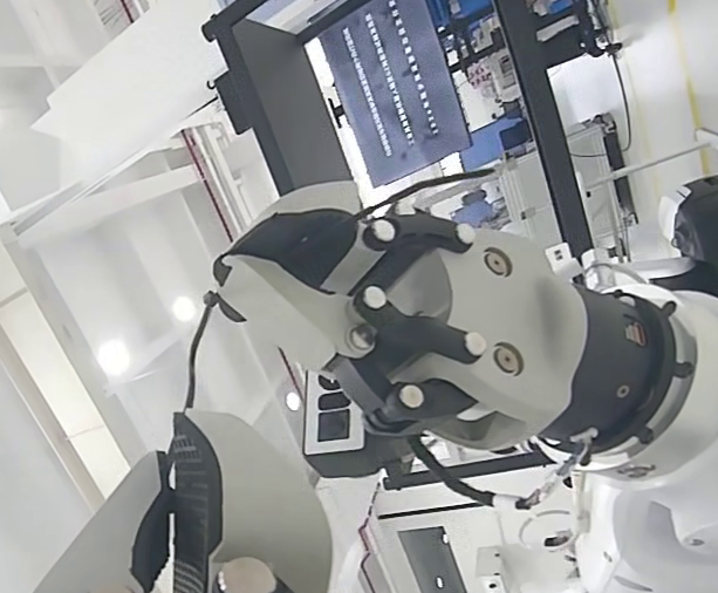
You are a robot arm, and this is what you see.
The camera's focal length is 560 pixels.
Between pixel 699,8 and pixel 90,156, how far is it?
A. 1.65 m B. 2.70 m C. 7.22 m D. 4.41 m
Answer: B
farther from camera: pixel 282,115 than pixel 90,156?
A. No B. Yes
Answer: A
Please tell me whether pixel 42,350 or pixel 699,8 is farther from the camera.
A. pixel 42,350 B. pixel 699,8
Answer: A
Tell me the distance from the camera to pixel 223,474.
A. 0.10 m B. 0.05 m
Answer: A
